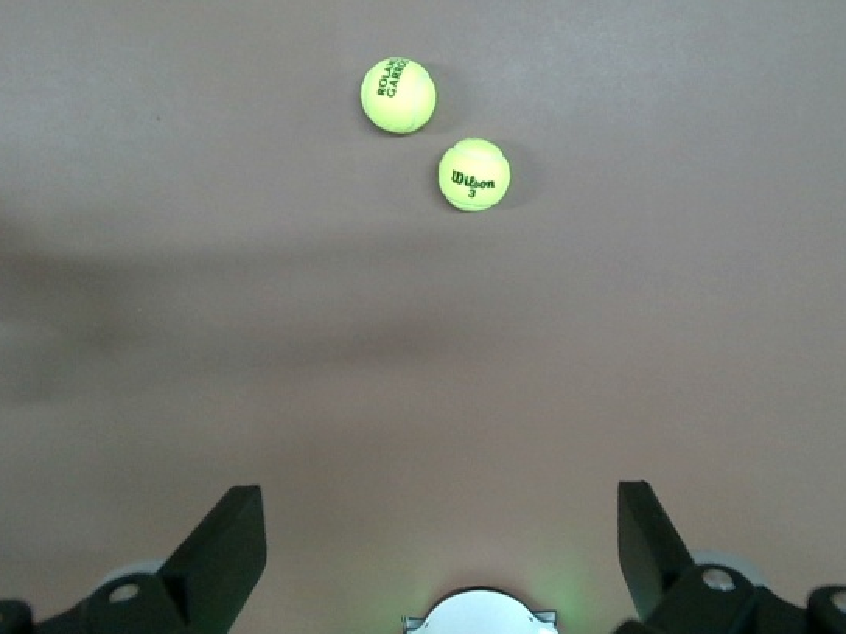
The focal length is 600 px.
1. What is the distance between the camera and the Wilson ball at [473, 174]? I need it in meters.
0.546 meters.
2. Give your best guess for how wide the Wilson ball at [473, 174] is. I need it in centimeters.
Best guess: 6.7 centimeters.
